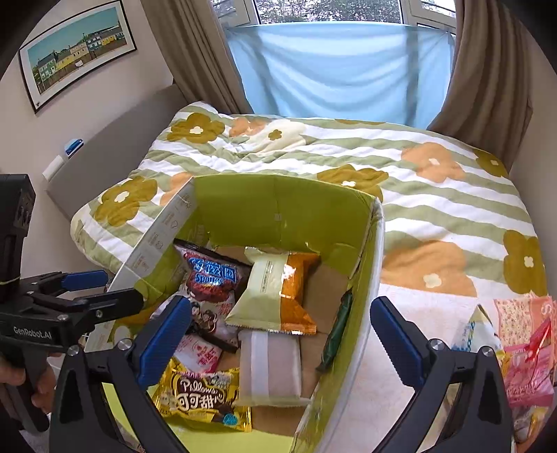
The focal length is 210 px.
Along the viewing direction, how far away is the spot at [187, 287]? -> 22.1 centimetres
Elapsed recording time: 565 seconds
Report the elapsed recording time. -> The elapsed recording time is 565 seconds.
How far back from the lens is the flat dark green packet at [336, 331]? -> 18.1 centimetres
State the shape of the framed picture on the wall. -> Rectangular.
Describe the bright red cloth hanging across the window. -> The cloth hanging across the window is light blue, not red.
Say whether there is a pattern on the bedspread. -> Yes, there is.
